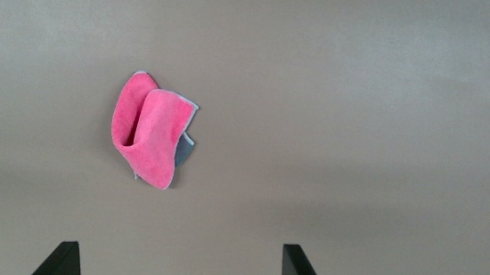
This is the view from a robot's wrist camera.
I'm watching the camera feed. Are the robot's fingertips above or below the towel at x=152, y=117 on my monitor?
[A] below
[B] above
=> [A] below
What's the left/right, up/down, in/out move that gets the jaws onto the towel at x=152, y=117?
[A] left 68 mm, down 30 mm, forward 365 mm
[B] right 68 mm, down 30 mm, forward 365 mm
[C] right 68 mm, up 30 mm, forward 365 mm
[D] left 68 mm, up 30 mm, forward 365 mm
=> [D] left 68 mm, up 30 mm, forward 365 mm
